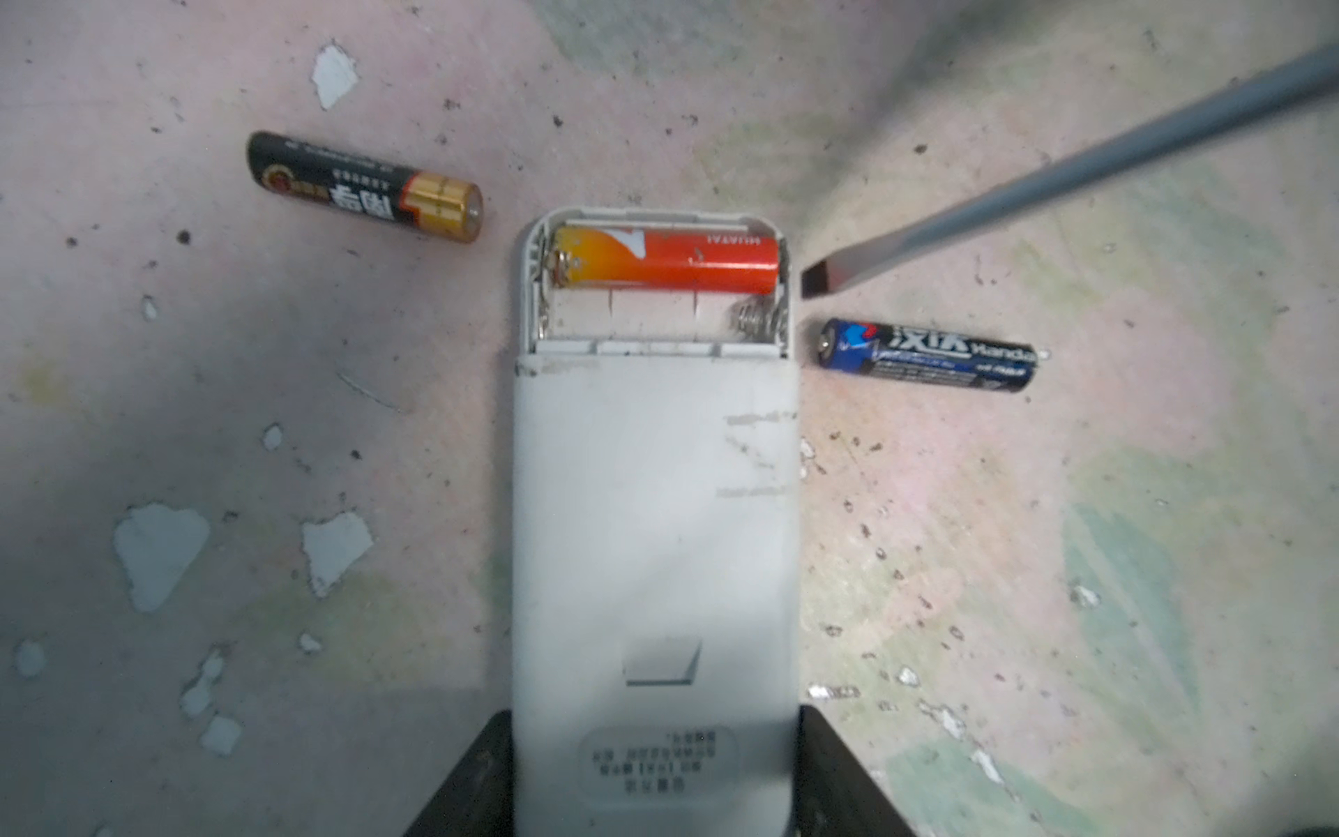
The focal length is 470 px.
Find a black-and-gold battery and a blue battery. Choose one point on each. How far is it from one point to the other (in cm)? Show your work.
Black-and-gold battery: pixel (429, 201), depth ≈ 9.2 cm
Blue battery: pixel (899, 353), depth ≈ 9.5 cm
Offset across the image ≈ 9.8 cm
Depth offset = 9.5 − 9.2 = 0.3 cm
Distance = √(offset across the image² + depth offset²) = √(9.8² + 0.3²) = 9.8 cm
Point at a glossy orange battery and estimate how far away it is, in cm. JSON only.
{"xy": [602, 257], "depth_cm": 9.4}
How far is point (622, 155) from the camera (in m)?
0.10
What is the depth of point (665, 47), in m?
0.10
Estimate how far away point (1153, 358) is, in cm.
10.6
